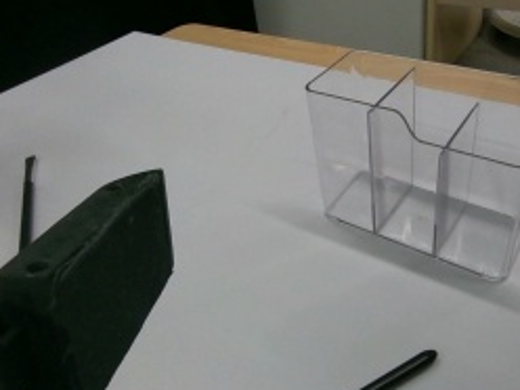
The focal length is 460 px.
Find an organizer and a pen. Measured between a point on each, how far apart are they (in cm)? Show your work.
Organizer: pixel (403, 149), depth ~ 24.5 cm
Pen: pixel (418, 363), depth ~ 22.6 cm
Difference across the image ~ 10.7 cm
Depth difference = 24.5 - 22.6 = 1.9 cm
Total distance = sqrt(difference across the image**2 + depth difference**2) = sqrt(10.7**2 + 1.9**2) = 10.9 cm
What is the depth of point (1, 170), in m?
0.410
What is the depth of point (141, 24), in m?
1.521
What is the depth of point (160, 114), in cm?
46.6
